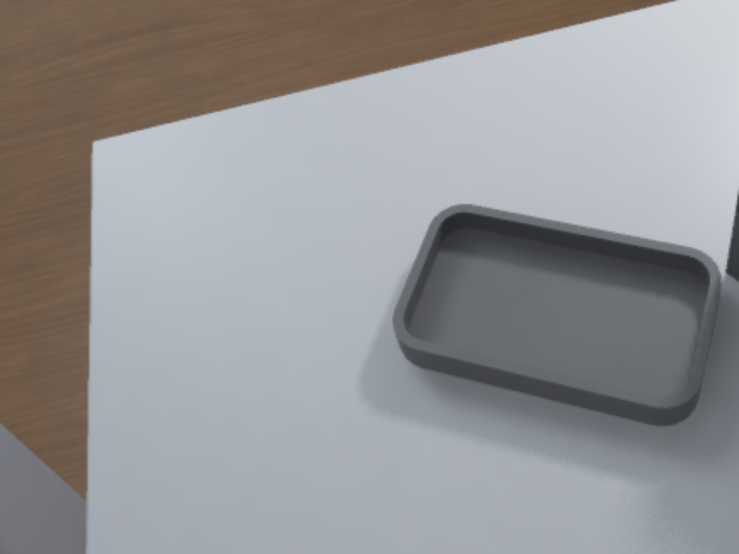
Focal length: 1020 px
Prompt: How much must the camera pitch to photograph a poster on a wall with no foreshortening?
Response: 55°

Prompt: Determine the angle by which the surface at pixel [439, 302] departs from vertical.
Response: 90°

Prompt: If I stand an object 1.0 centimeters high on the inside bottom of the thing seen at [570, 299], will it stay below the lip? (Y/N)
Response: Y

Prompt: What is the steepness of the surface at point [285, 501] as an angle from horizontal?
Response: 0°

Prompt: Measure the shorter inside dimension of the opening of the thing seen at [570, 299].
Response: 8.9 centimeters

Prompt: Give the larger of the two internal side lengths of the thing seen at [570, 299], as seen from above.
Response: 16.0 centimeters

